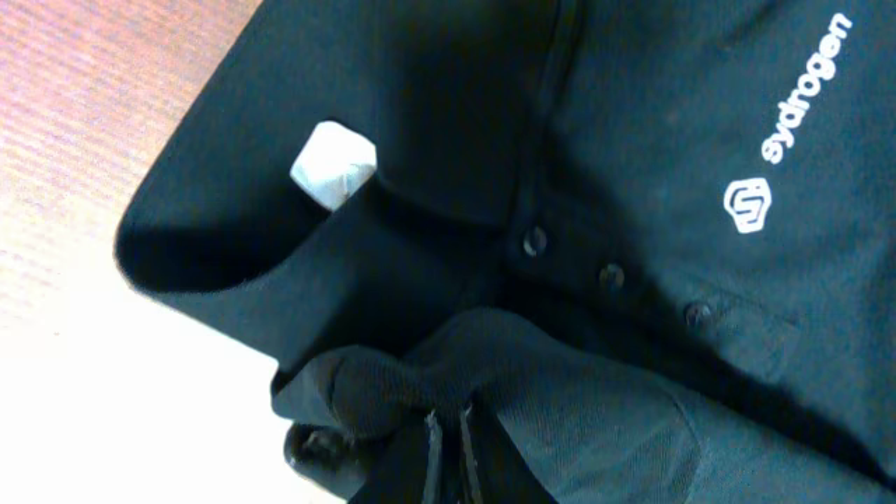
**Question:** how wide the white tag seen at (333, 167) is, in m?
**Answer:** Roughly 0.025 metres

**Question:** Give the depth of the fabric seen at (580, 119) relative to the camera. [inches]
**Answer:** Roughly 7.0 inches

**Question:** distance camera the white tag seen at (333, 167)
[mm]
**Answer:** Roughly 174 millimetres

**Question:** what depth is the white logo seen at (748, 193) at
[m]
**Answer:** Roughly 0.192 metres

